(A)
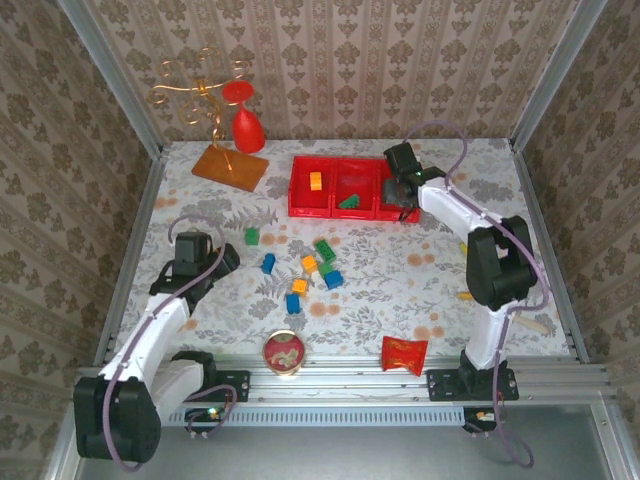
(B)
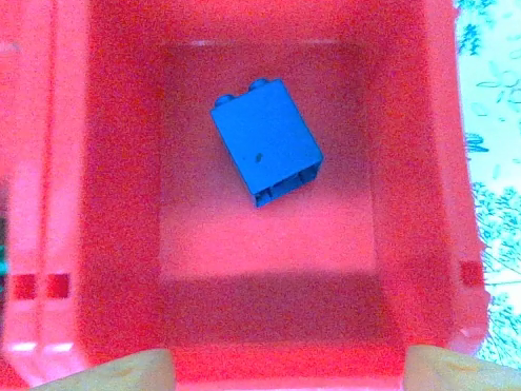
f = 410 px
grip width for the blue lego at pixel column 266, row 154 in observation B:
0.03 metres.
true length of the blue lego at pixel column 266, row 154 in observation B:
0.05 metres.
